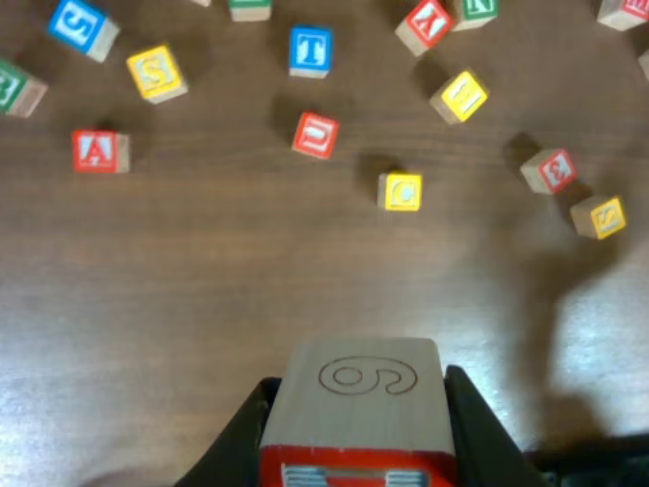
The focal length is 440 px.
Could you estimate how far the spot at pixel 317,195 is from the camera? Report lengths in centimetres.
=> around 39.3 cm
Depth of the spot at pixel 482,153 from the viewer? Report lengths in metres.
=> around 0.402 m
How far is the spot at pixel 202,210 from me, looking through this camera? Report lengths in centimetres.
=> around 38.6 cm
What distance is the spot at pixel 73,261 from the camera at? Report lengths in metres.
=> around 0.382 m
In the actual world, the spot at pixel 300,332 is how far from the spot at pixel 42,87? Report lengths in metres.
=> around 0.290 m
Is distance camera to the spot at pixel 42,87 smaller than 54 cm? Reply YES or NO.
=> YES
